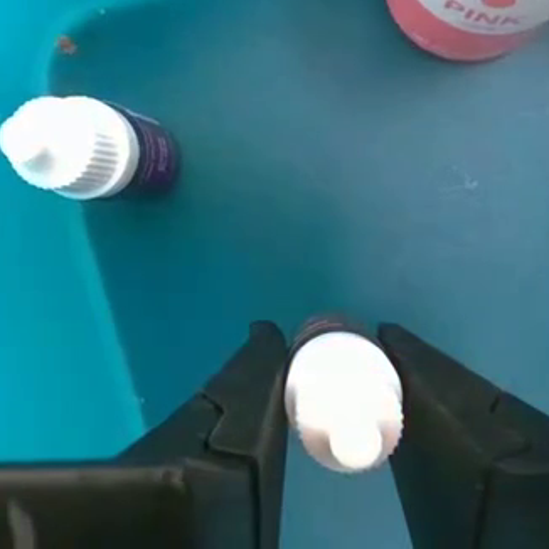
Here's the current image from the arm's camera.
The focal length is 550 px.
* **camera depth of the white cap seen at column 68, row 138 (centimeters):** 8
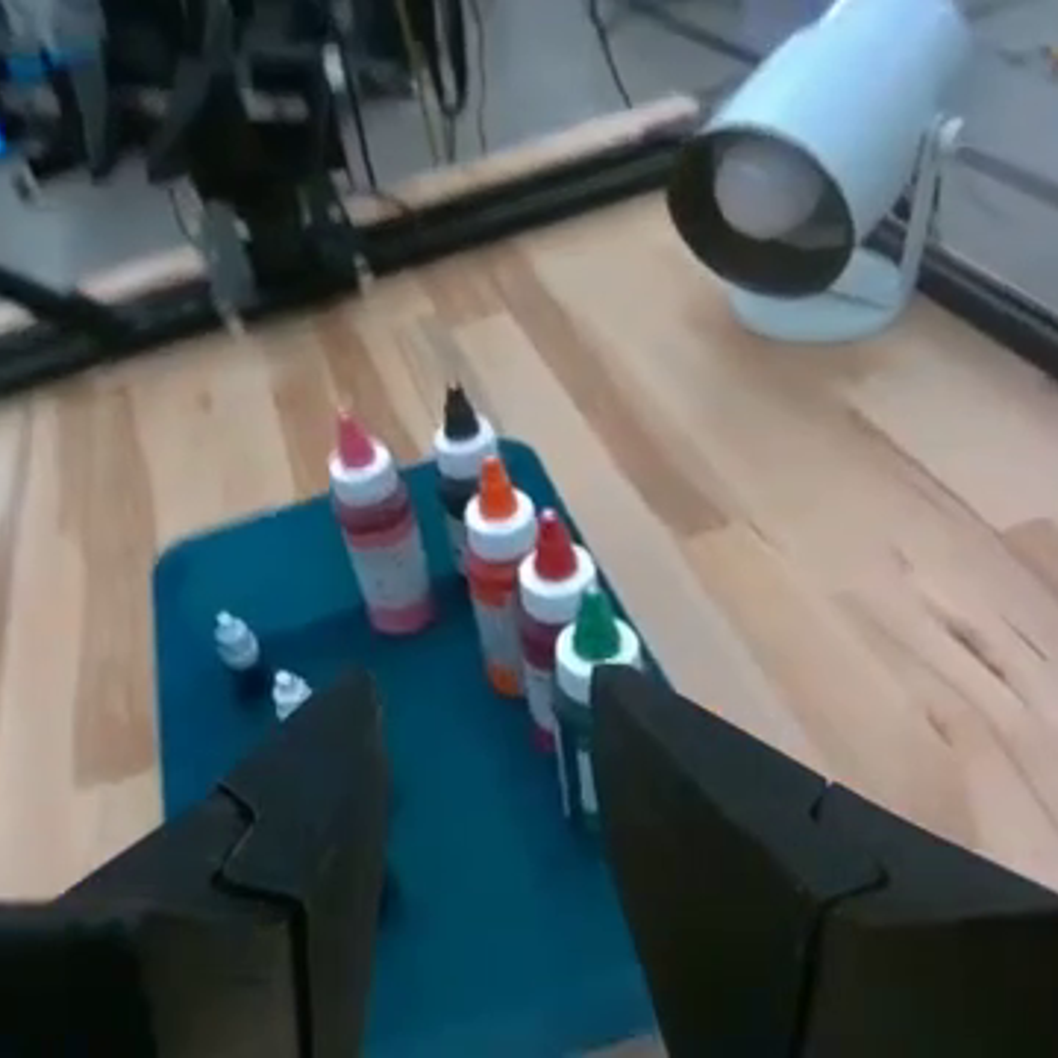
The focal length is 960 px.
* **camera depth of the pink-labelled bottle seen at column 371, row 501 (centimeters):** 41
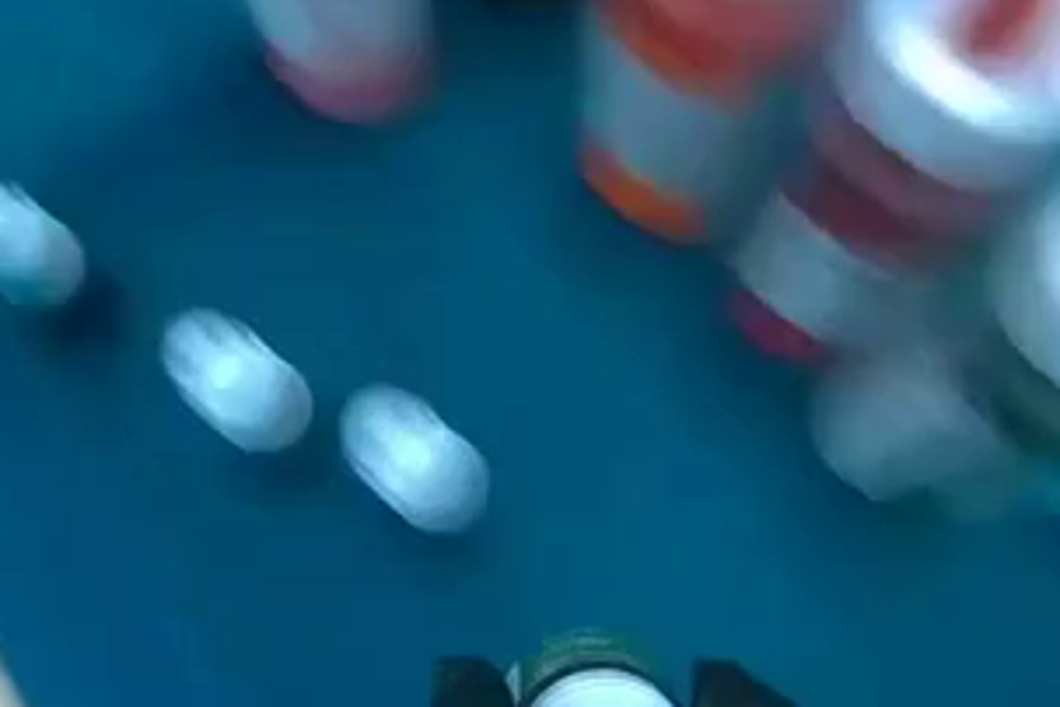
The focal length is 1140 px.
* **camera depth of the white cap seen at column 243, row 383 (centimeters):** 20
